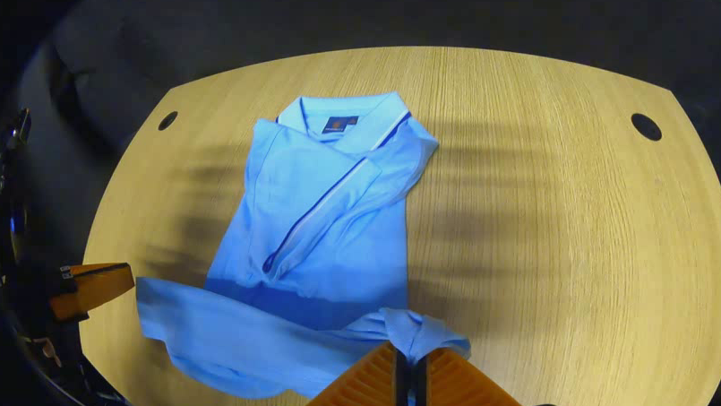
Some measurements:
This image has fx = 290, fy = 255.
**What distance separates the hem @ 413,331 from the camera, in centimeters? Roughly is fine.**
13 centimeters or so.

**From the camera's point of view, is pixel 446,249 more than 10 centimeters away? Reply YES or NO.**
YES

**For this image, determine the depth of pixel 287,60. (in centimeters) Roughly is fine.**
Around 47 centimeters.

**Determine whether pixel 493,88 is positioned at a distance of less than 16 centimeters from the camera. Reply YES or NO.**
NO

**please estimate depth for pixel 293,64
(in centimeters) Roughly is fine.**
The depth is 46 centimeters.

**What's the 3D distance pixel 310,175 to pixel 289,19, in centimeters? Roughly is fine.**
approx 32 centimeters

